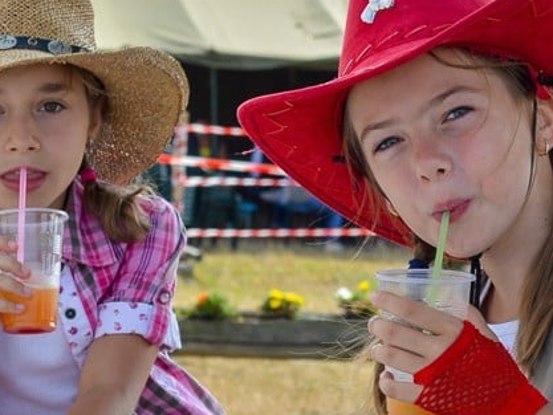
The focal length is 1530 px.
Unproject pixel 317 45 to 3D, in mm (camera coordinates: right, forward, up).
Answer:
(499, 18522, 1959)

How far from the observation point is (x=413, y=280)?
200 centimetres

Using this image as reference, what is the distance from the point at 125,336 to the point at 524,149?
3.33ft

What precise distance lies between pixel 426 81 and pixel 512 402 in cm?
55

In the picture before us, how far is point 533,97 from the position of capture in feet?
7.45

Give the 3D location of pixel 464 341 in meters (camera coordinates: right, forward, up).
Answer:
(0.23, 1.89, -0.17)

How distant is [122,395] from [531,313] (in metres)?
0.97

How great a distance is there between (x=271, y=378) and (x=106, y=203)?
20.9 feet

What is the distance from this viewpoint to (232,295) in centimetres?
1323

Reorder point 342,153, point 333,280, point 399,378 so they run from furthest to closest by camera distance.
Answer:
point 333,280 > point 342,153 > point 399,378

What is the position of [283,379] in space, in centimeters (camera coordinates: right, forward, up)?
(4, 933, -105)

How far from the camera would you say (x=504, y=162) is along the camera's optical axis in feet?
7.17

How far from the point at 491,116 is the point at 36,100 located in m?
1.08

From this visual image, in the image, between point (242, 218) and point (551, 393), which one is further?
point (242, 218)

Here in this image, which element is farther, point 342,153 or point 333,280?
point 333,280

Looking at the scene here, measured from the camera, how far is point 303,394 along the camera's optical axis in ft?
29.0

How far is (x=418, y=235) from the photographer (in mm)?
2313

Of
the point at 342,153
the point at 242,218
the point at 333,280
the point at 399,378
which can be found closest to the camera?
the point at 399,378

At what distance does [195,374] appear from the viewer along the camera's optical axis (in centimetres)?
940

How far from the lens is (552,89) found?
2312mm

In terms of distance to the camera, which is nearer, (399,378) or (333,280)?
(399,378)

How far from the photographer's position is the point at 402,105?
7.29 feet

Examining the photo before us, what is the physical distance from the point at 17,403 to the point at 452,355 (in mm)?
1304
